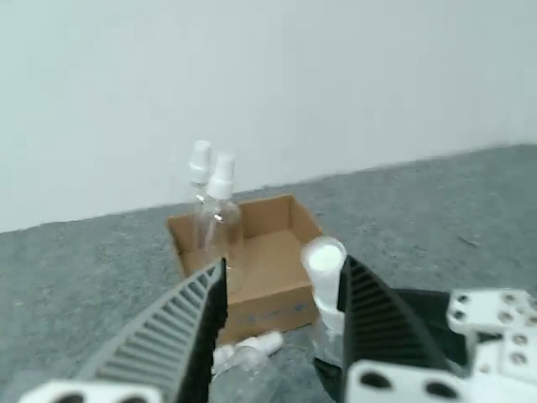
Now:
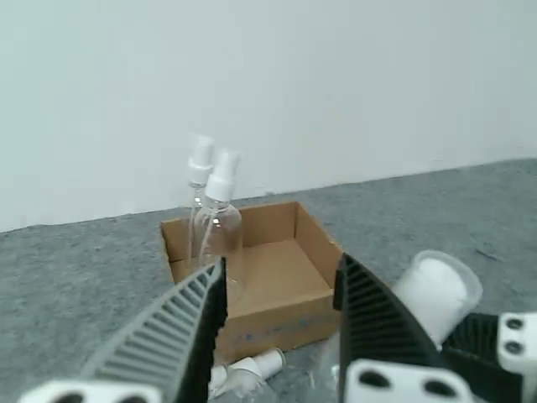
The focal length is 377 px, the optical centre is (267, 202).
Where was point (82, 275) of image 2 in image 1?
[100, 267]
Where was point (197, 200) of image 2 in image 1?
[200, 198]
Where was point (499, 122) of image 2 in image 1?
[483, 113]
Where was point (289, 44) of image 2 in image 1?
[282, 49]
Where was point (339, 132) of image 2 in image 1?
[331, 127]
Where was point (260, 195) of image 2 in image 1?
[257, 188]
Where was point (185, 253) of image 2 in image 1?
[191, 246]
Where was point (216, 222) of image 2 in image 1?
[218, 218]
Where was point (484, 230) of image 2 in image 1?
[464, 217]
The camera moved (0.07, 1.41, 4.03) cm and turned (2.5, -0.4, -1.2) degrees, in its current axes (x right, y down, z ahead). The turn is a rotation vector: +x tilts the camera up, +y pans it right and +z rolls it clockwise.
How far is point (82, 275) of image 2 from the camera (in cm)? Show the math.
In image 1: (100, 267)
Lens distortion: small
With the camera's turn undone = (100, 267) rotated by (-2.5, 0.4, 1.2) degrees = (100, 280)
Disparity in x = 100 − 82 = 18 px
Pixels from centre = 100 − 267 = -167 px
Depth = (focal length × move right − pixels from centre × move ahead) ÷ disparity = (377 × 0.07 − (-167) × 4.03) ÷ 18 = (26.39 − (-673.01)) ÷ 18 = 699.4 ÷ 18 = 38.9 cm
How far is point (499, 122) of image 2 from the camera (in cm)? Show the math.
In image 1: (483, 113)
Lens distortion: small
With the camera's turn undone = (483, 113) rotated by (-2.5, 0.4, 1.2) degrees = (486, 134)
Disparity in x = 486 − 499 = -13 px
Pixels from centre = 486 − 267 = 219 px
Depth = (focal length × move right − pixels from centre × move ahead) ÷ disparity = (377 × 0.07 − 219 × 4.03) ÷ (-13) = (26.39 − 882.57) ÷ (-13) = -856.18 ÷ (-13) = 65.9 cm
